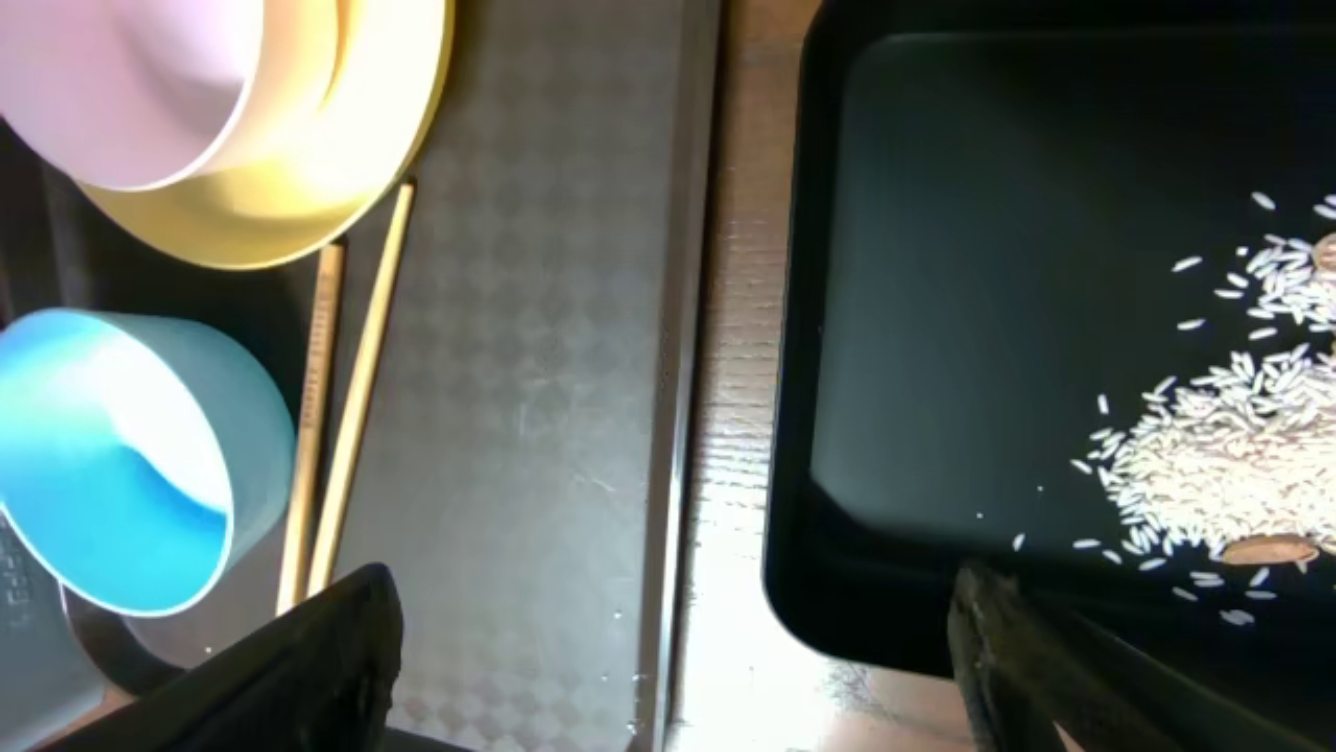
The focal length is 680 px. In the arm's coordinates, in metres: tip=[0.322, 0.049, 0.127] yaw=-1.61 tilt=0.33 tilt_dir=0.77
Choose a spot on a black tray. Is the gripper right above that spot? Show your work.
Black tray: at (1046, 138)
Spot straight below the gripper: (764, 397)
Error right in the picture: about 0.076 m
Error up in the picture: about 0.080 m
Picture right, in the arm's axes = (cos(yaw), sin(yaw)) = (cos(-1.61), sin(-1.61)) = (-0.039, -0.999)
Picture up, in the arm's axes = (-sin(yaw), cos(yaw)) = (0.999, -0.039)
Move = error right * picture right + error up * picture up = 0.076 * (-0.039, -0.999) + 0.080 * (0.999, -0.039) = (0.077, -0.079) m
Target = tip + move = (0.322, 0.049) + (0.077, -0.079) = (0.399, -0.030) m
Distance to move = sqrt(0.077^2 + (-0.079)^2) = 0.110 m
Lined up (within 0.02 m)? 0.110 >= 0.02, so no
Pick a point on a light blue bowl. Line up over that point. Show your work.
Light blue bowl: at (147, 425)
Spot straight below the gripper: (764, 397)
Error right in the picture: about -0.268 m
Error up in the picture: about -0.030 m
Picture right, in the arm's axes = (cos(yaw), sin(yaw)) = (cos(-1.61), sin(-1.61)) = (-0.039, -0.999)
Picture up, in the arm's axes = (-sin(yaw), cos(yaw)) = (0.999, -0.039)
Move = error right * picture right + error up * picture up = -0.268 * (-0.039, -0.999) + (-0.030) * (0.999, -0.039) = (-0.020, 0.269) m
Target = tip + move = (0.322, 0.049) + (-0.020, 0.269) = (0.302, 0.318) m
Distance to move = sqrt((-0.020)^2 + 0.269^2) = 0.270 m
Lined up before the move (within 0.02 m)? 0.270 >= 0.02, so no
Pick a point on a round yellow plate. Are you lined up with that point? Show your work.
Round yellow plate: at (253, 216)
Spot straight below the gripper: (764, 397)
Error right in the picture: about -0.192 m
Error up in the picture: about 0.060 m
Picture right, in the arm's axes = (cos(yaw), sin(yaw)) = (cos(-1.61), sin(-1.61)) = (-0.039, -0.999)
Picture up, in the arm's axes = (-sin(yaw), cos(yaw)) = (0.999, -0.039)
Move = error right * picture right + error up * picture up = -0.192 * (-0.039, -0.999) + 0.060 * (0.999, -0.039) = (0.067, 0.189) m
Target = tip + move = (0.322, 0.049) + (0.067, 0.189) = (0.389, 0.238) m
Distance to move = sqrt(0.067^2 + 0.189^2) = 0.201 m
Lined up (within 0.02 m)? 0.201 >= 0.02, so no
